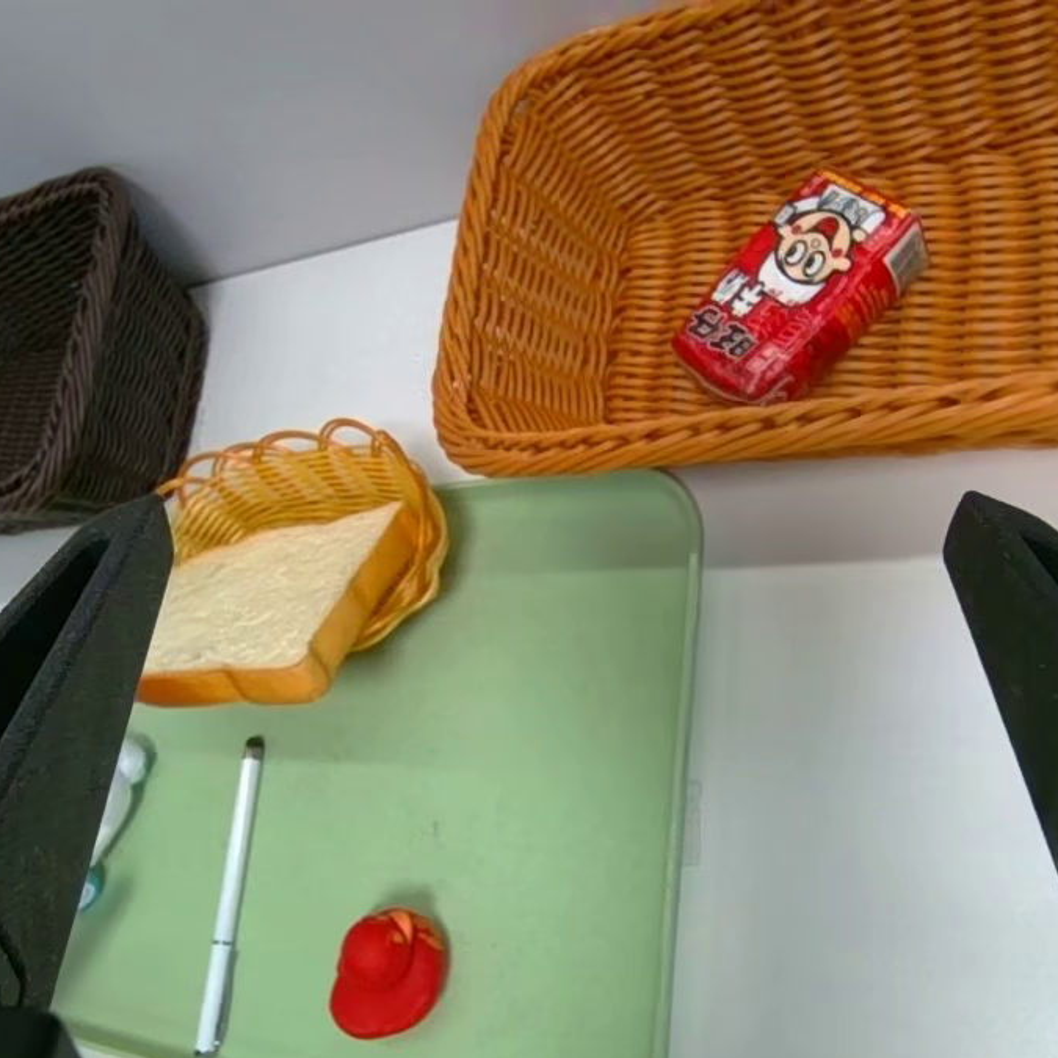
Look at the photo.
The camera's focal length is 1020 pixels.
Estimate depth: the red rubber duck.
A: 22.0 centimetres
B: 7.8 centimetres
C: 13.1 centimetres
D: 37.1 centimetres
D

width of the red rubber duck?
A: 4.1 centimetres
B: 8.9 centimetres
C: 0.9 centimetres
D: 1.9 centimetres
A

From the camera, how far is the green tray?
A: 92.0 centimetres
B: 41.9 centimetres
B

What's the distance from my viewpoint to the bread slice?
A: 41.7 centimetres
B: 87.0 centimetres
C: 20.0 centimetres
A

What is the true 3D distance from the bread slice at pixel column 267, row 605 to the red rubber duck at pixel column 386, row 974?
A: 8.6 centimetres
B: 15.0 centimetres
B

